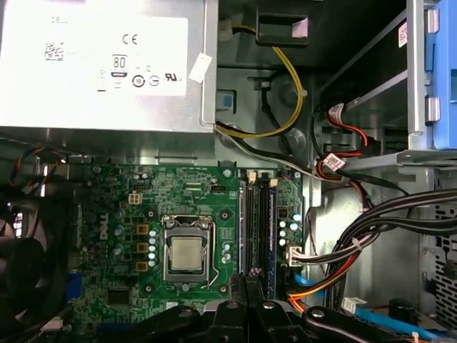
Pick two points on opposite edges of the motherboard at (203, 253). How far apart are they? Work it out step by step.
Real span ≈ 20.6 cm
Edge pixels: (77, 250), (283, 255)
Span in pixels = √((283 - 77)² + (255 - 250)²) = 206 px
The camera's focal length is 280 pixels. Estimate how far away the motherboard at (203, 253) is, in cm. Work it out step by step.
Distance = focal length · real span / span in pixels = 280 · 20.6 / 206 = 28.0 cm
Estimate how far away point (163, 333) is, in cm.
9.4
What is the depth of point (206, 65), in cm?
15.1
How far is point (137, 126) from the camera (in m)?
0.149
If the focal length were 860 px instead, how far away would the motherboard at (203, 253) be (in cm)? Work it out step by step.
Distance = focal length · real span / span in pixels = 860 · 20.6 / 206 = 86.0 cm
